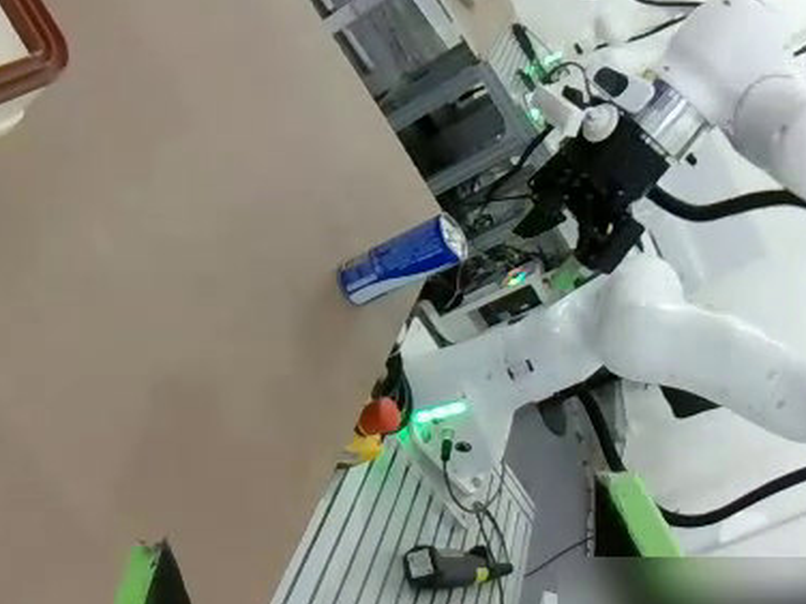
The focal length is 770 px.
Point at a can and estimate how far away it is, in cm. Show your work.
Position in the image: (427, 249)
Edges: (343, 291), (462, 232)
Span in the image = √((462 − 343)² + (291 − 232)²) = 133 px
Actual span ≈ 13.7 cm
Depth = focal length × actual span ÷ span in the image = 770 × 13.7 ÷ 133 = 79.3 cm
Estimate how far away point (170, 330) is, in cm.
56.7
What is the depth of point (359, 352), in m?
0.784
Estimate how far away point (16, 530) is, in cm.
39.7
